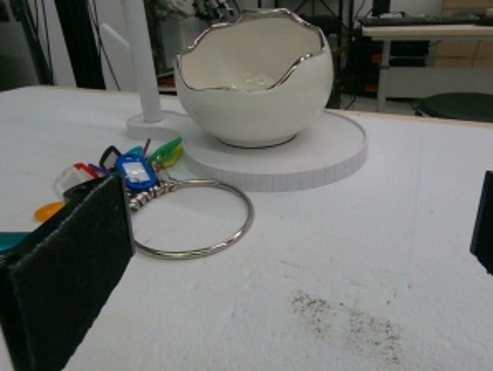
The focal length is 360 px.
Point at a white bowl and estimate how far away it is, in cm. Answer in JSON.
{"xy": [253, 68], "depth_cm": 35.5}
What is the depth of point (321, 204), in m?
0.25
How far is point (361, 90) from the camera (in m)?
2.32
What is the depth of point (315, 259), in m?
0.20
